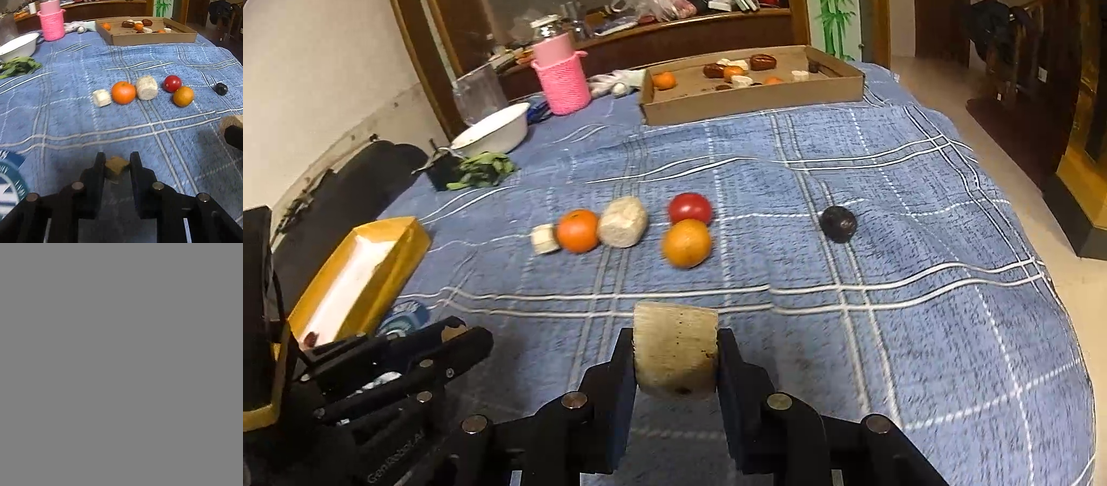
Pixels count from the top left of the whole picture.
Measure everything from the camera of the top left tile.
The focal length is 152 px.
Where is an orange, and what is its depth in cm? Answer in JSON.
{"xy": [123, 92], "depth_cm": 20.7}
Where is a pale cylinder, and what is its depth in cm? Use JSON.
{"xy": [146, 88], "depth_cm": 20.9}
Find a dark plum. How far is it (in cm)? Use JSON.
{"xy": [221, 88], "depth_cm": 23.0}
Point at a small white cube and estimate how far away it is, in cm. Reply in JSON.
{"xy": [102, 98], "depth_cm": 20.5}
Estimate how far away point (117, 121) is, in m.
0.199
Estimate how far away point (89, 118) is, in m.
0.202
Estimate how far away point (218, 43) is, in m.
2.296
